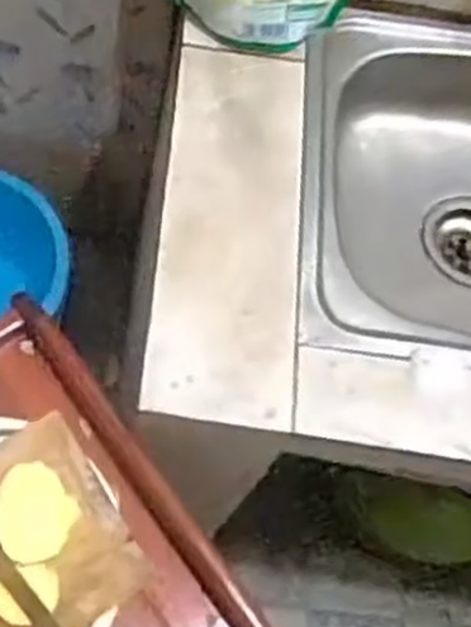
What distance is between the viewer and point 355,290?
0.901 meters

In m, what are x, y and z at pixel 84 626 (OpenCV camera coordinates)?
(-0.097, 0.194, 0.618)

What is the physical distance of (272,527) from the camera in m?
1.460

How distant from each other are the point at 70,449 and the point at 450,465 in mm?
348

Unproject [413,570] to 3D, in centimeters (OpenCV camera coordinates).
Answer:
(24.8, 36.2, 146.9)

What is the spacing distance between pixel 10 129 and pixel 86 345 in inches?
12.83

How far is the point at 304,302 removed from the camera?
0.876 metres

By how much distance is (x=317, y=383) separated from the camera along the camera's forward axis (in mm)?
855

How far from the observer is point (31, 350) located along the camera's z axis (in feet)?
2.915

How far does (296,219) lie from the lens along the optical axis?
90.5 cm

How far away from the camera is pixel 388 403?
86.4cm

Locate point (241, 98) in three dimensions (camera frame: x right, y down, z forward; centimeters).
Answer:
(0.6, -21.8, 94.3)

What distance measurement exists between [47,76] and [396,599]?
35.07 inches

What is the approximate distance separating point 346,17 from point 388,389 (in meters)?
0.399

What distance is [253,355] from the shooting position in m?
0.849

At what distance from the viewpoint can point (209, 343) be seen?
84.1cm

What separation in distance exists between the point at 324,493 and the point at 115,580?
2.865ft
